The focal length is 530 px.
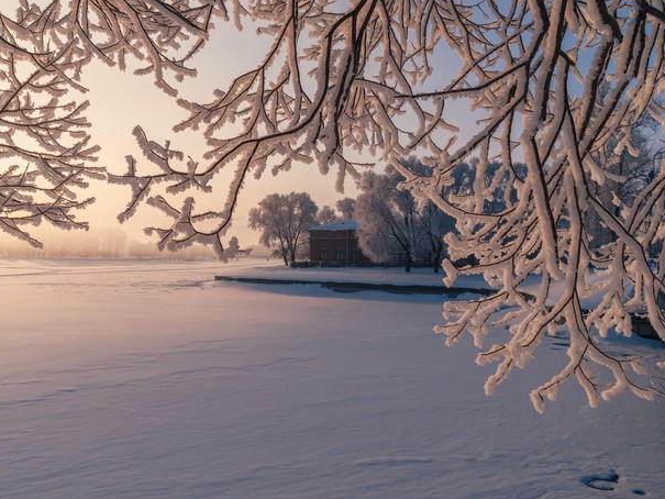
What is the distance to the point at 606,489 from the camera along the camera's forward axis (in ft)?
15.8

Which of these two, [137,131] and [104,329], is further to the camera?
[104,329]

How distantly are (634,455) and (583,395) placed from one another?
2.52m

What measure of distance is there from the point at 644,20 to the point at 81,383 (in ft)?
27.6

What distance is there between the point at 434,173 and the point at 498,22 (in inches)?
90.6

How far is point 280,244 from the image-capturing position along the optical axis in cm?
7116

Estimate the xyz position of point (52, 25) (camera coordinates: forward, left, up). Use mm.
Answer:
(3954, 2141, 1705)

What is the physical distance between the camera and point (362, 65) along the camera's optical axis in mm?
3008

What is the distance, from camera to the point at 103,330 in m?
13.5

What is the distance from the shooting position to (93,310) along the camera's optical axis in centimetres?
1811

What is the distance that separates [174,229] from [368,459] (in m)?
3.90

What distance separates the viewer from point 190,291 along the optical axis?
27.6m

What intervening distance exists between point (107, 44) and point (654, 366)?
11.5m

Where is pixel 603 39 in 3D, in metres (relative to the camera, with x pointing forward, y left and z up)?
(1.90, -0.95, 0.73)

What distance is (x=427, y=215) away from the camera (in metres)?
42.3

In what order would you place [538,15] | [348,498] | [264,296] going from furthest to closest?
[264,296] → [348,498] → [538,15]

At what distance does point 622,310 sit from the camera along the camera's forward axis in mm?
2551

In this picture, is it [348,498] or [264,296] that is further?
[264,296]

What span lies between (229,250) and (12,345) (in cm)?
1098

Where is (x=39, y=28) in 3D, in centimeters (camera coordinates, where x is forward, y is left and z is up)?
(401, 227, 171)

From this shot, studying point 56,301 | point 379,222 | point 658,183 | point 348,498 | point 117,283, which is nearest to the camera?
point 658,183

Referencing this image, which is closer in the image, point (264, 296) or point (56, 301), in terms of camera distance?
point (56, 301)

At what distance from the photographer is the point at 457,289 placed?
89.3ft
